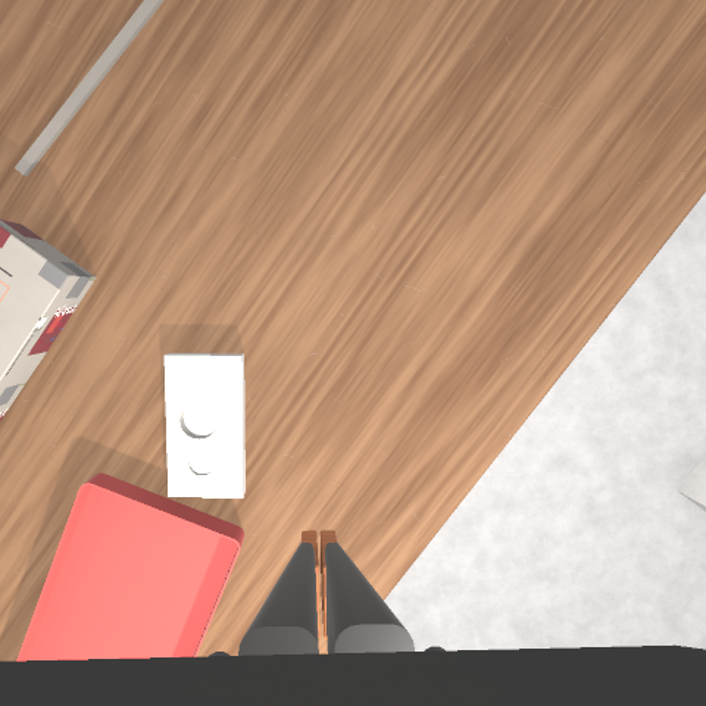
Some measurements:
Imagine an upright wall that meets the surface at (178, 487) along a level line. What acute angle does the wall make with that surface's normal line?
0°
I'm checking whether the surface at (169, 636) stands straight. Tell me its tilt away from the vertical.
90°
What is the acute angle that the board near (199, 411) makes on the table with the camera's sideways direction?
89°
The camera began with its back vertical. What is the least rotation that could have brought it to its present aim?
82°
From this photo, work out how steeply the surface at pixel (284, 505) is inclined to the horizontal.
0°
